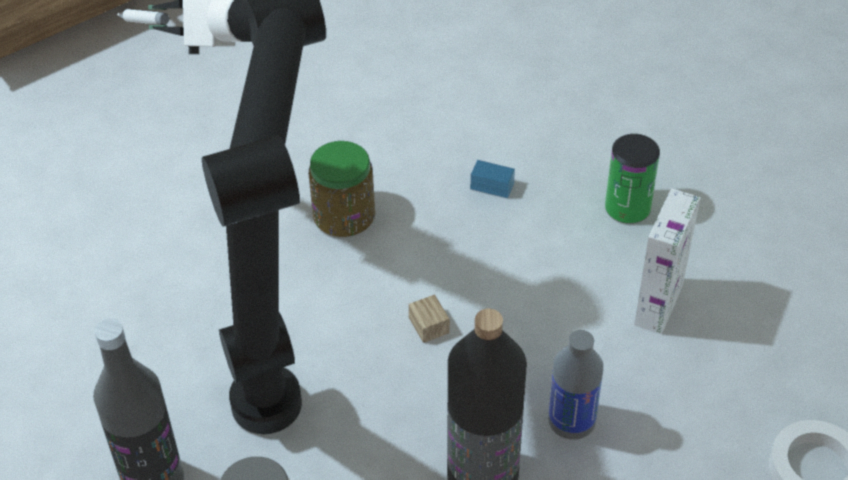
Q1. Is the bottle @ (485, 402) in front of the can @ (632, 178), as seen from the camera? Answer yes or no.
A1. Yes

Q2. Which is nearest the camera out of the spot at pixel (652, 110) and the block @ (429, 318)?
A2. The block @ (429, 318)

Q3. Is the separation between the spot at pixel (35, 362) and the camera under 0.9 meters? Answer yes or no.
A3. No

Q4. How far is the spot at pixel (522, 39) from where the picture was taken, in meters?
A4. 2.25 meters

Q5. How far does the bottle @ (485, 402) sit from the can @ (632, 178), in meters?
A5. 0.52 meters

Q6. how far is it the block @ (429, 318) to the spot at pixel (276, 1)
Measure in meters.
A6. 0.51 meters

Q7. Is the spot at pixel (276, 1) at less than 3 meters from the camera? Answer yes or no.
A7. Yes

